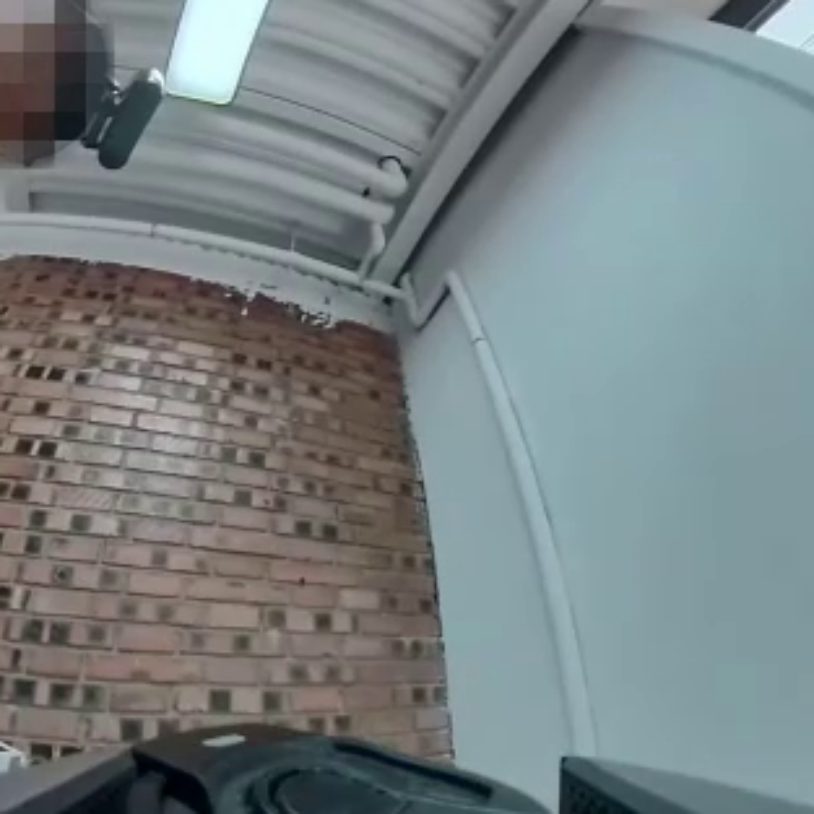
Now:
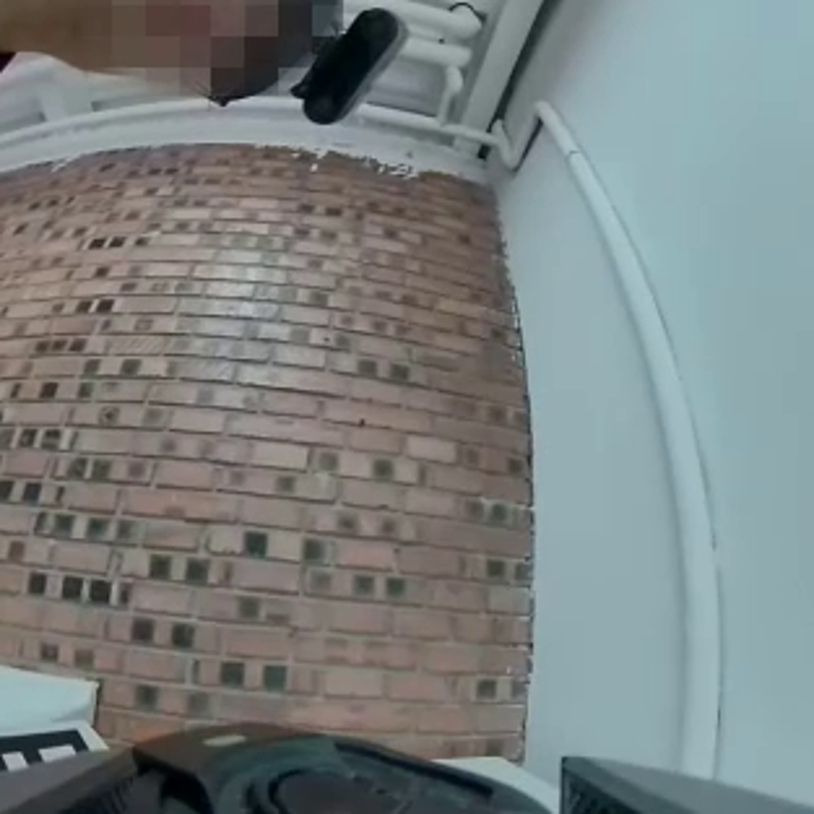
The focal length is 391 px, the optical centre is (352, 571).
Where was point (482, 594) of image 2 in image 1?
[411, 717]
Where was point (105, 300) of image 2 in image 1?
[47, 442]
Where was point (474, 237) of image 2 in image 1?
[383, 392]
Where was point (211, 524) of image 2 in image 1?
[177, 685]
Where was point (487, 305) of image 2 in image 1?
[396, 460]
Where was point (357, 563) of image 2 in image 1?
[310, 707]
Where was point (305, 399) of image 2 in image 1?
[252, 560]
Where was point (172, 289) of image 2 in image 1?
[117, 440]
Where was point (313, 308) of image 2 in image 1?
[252, 468]
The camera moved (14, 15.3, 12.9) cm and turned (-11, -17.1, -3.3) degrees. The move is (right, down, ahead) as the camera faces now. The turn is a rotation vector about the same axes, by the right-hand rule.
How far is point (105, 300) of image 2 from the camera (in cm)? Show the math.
Match in image 1: (47, 442)
Lens distortion: too large to triangulate
Estimated depth ≈ 73.5 cm
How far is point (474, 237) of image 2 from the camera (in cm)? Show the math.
Match in image 1: (383, 392)
Lens distortion: too large to triangulate
Estimated depth ≈ 91.3 cm
